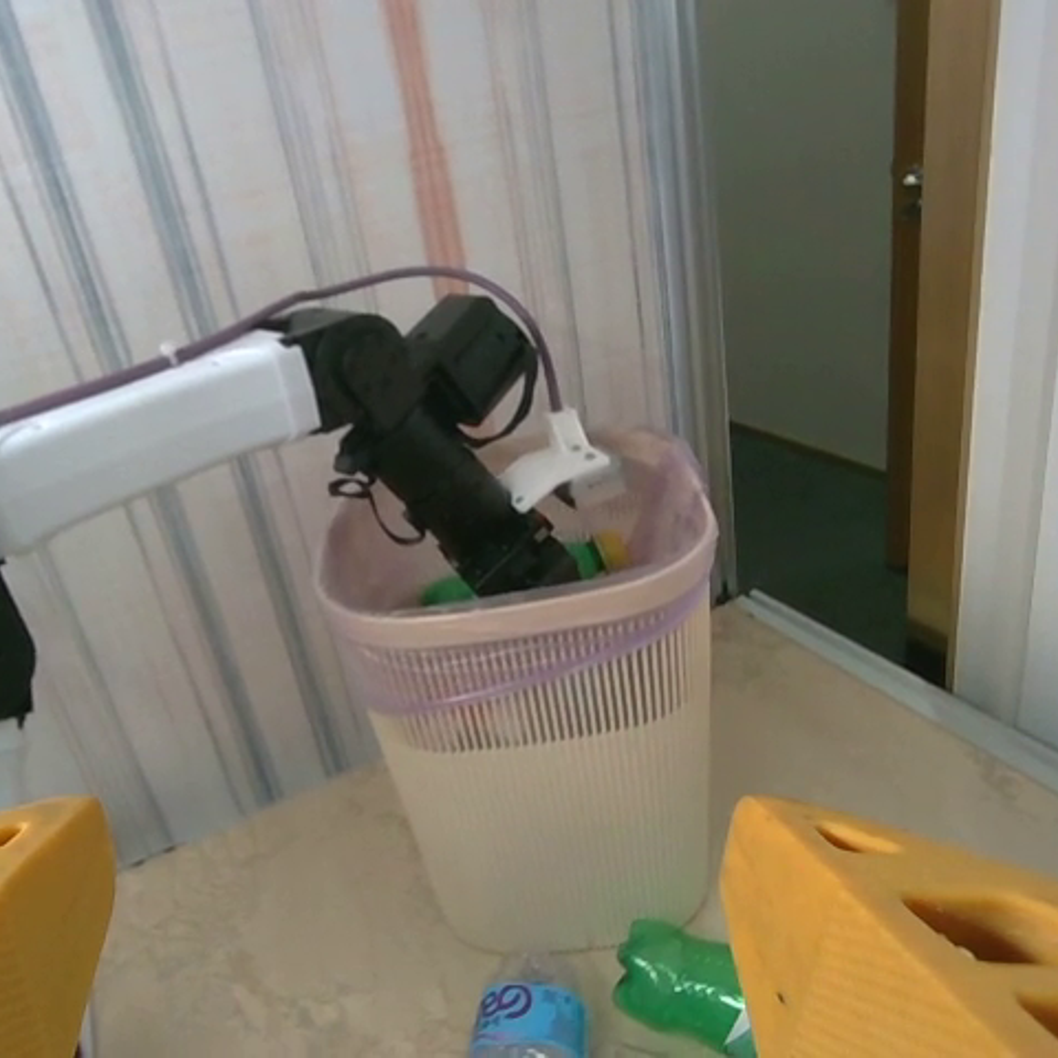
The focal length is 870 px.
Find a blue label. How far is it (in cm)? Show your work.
Location: (527, 1015)
Opposite edges: (478, 1015), (586, 1022)
Size in the image = sqrt((586 - 478)^2 + (1022 - 1015)^2) = 108 px
Actual size: about 6.5 cm
Depth = focal length * actual size / size in the image = 870 * 6.5 / 108 = 52.4 cm
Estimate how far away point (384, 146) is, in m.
0.727
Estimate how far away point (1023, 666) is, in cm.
76.0
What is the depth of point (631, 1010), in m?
0.536
